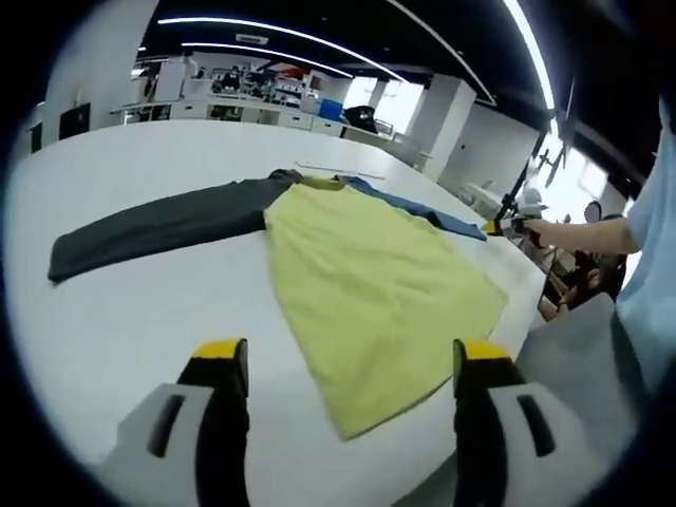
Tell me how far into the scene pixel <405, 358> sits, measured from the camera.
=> Looks like 175 millimetres.
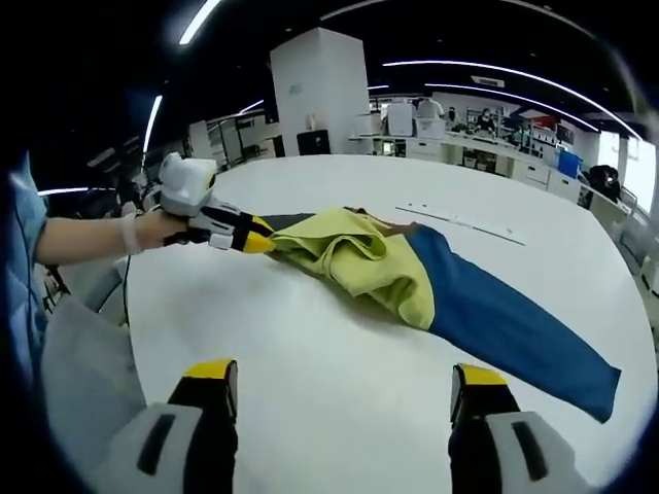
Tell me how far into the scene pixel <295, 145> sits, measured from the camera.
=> Looks like 2750 millimetres.
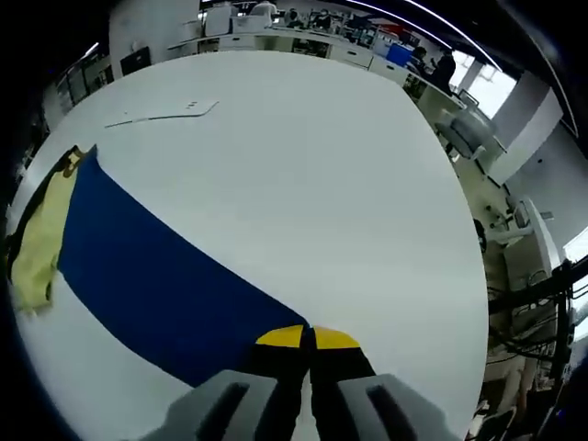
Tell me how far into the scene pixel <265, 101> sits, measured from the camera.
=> Looks like 248 millimetres.
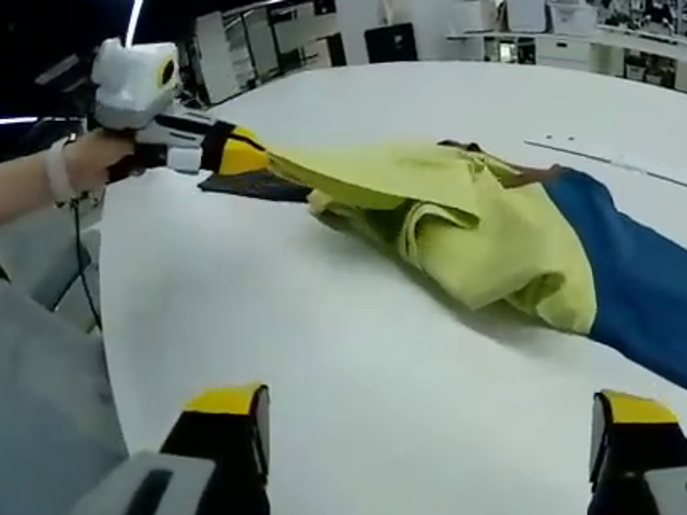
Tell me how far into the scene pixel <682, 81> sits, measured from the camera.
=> Looks like 2075 millimetres.
